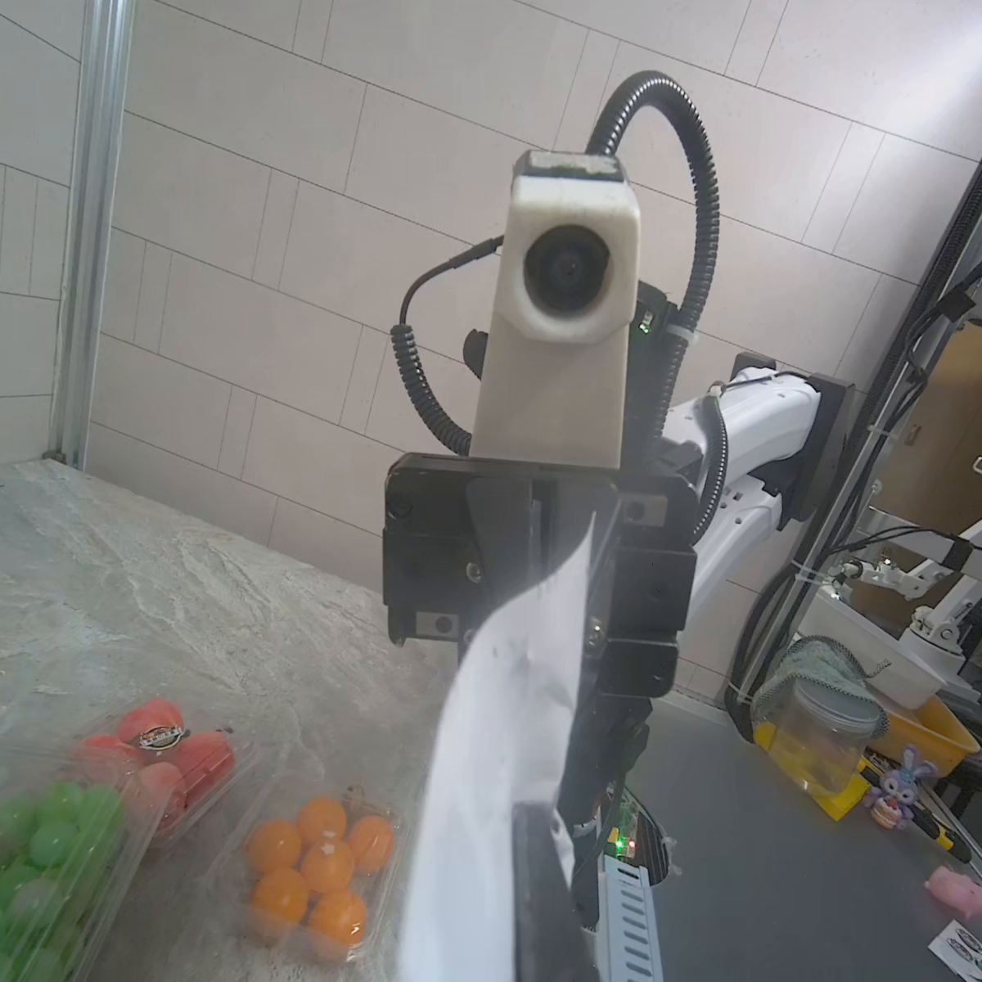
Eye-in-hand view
does the gripper need to shift left to line up with the orange box seen at (313, 867)
True or false?
Answer: true
Would the gripper still be short of the orange box seen at (313, 867) after advancing 0.084 m in the direction it points? True or false?
Answer: true
